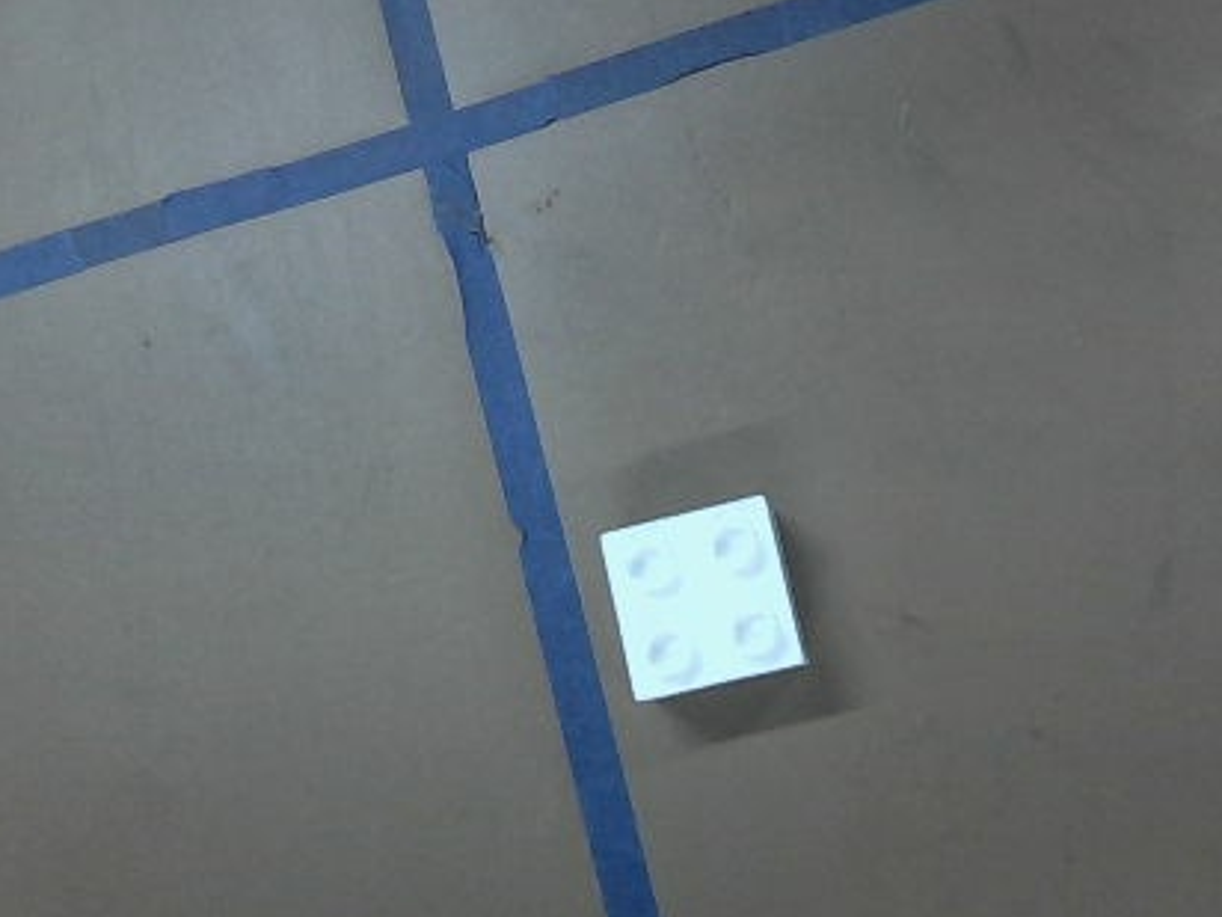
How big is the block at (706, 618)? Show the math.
True size ≈ 3.2 cm
Edges: (682, 513), (722, 683)
Size in the image = √((722 - 682)² + (683 - 513)²) = 175 px
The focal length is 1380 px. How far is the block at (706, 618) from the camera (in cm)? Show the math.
Distance = focal length × true size / size in the image = 1380 × 3.2 / 175 = 25.2 cm
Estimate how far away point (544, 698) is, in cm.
27.2
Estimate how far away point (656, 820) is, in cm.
26.6
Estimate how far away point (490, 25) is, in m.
0.294
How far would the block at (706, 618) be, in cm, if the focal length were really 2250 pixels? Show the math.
Distance = focal length × true size / size in the image = 2250 × 3.2 / 175 = 41.1 cm
